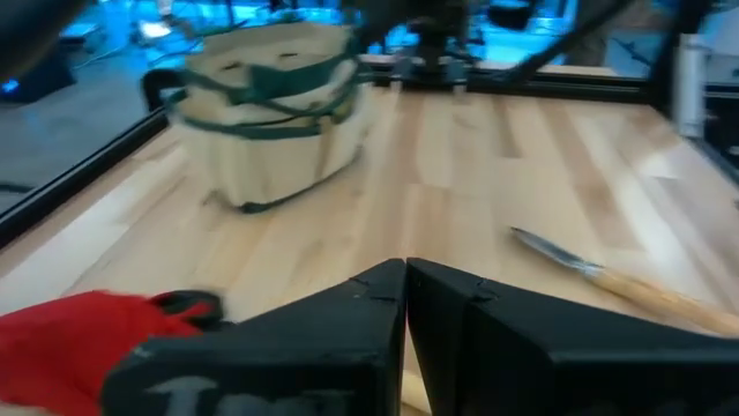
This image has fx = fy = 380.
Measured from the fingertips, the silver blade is twenty-six centimetres away.
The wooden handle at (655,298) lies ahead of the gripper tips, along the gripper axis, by fourteen centimetres.
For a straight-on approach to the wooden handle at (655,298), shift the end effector twenty centimetres right and ten centimetres down.
